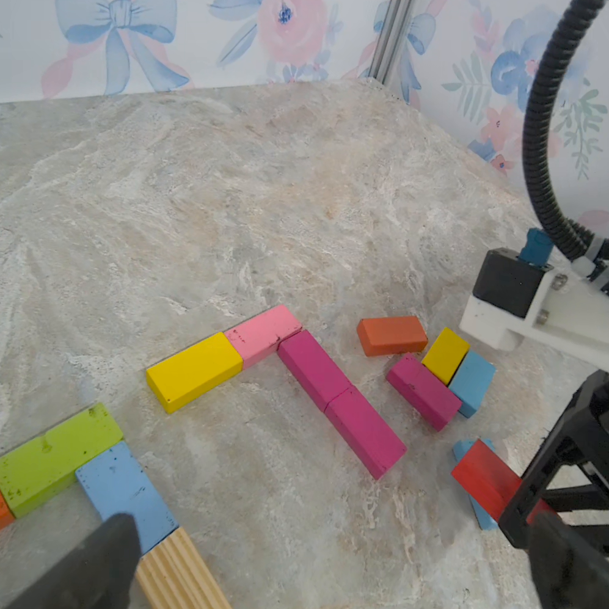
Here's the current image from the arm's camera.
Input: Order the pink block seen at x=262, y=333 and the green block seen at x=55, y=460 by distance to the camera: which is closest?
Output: green block
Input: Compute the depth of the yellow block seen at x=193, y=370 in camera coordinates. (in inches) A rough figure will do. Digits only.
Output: 11
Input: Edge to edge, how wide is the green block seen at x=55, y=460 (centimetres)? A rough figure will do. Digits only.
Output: 3
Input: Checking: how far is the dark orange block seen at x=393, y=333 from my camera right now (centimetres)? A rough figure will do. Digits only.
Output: 36
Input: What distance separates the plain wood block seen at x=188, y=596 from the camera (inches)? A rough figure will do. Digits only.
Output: 8
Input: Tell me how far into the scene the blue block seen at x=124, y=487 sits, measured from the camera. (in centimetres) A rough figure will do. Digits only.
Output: 23
